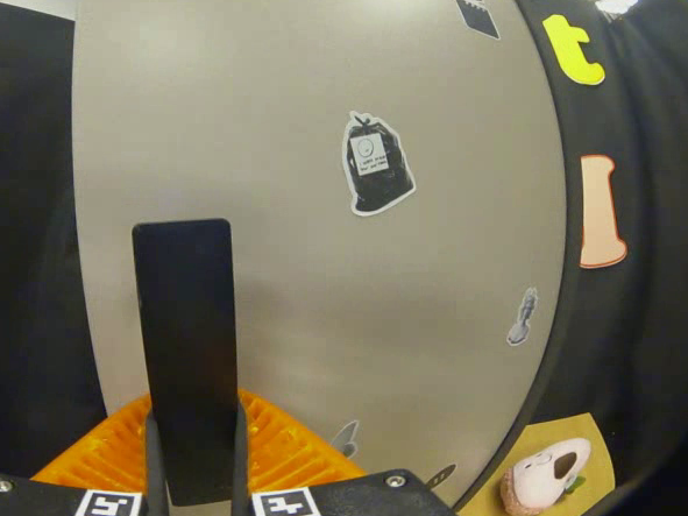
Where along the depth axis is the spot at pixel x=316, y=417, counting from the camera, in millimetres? 171mm.
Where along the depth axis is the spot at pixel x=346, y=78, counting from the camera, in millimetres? 143mm.
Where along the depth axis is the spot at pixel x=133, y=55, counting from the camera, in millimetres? 117mm.
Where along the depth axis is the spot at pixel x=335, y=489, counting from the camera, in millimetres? 77mm.
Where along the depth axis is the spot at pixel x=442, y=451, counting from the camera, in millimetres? 198mm.
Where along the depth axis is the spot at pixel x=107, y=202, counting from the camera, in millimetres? 126mm.
